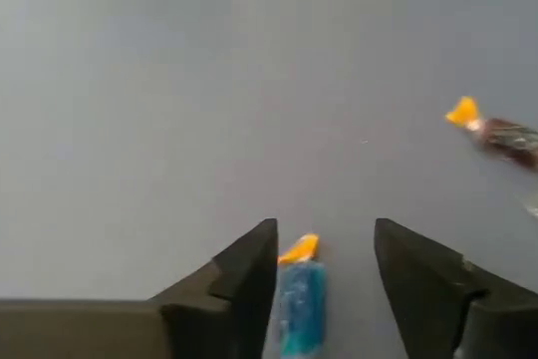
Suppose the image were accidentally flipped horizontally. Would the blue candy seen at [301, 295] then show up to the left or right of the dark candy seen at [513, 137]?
right
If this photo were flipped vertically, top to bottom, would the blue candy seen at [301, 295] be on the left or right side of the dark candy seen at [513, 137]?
left
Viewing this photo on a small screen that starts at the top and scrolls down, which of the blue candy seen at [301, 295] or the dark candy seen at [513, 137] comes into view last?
the blue candy
